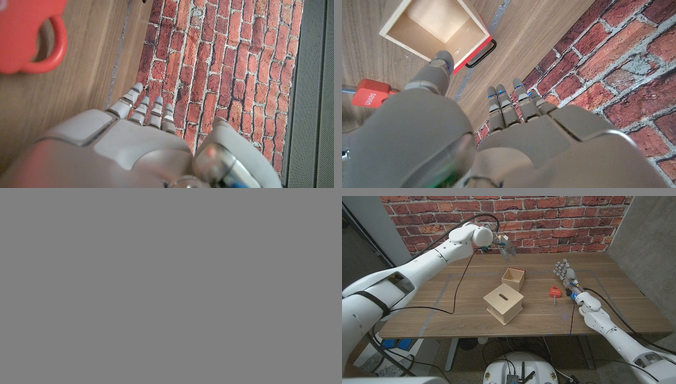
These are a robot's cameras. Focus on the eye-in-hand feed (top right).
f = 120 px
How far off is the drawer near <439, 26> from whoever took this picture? The drawer near <439, 26> sits about 24.7 cm away.
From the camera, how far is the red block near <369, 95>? Maybe 27.0 cm.
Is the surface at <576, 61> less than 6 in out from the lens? No.
